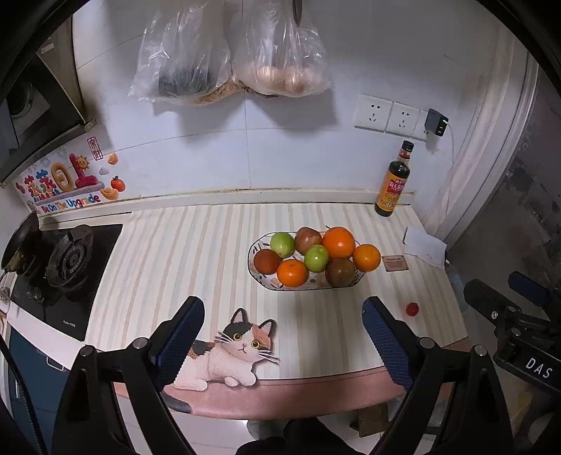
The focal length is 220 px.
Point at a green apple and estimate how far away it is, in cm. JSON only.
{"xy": [281, 240], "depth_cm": 46.7}
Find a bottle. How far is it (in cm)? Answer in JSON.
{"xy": [398, 169], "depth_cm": 49.0}
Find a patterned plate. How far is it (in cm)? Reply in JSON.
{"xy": [316, 280], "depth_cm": 46.2}
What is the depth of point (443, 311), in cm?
40.8
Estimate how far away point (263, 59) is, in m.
0.26
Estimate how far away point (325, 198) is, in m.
0.63
